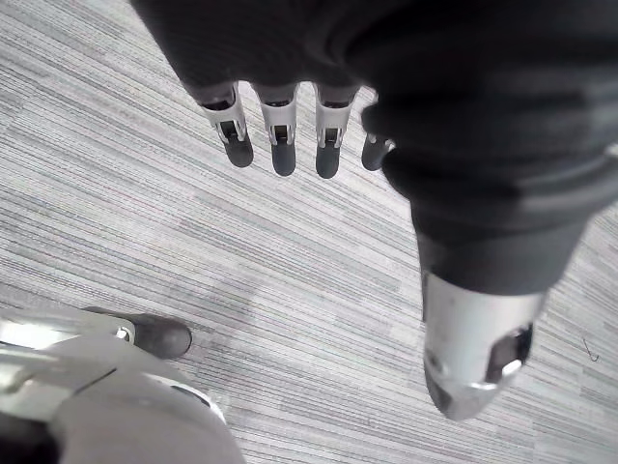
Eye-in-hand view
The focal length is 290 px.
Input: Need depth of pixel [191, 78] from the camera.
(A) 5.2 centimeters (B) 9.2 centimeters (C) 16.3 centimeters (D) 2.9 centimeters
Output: (B)
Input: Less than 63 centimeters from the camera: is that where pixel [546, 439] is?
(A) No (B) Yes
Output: (A)
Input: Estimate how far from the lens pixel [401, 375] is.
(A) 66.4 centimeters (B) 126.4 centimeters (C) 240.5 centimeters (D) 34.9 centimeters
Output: (A)
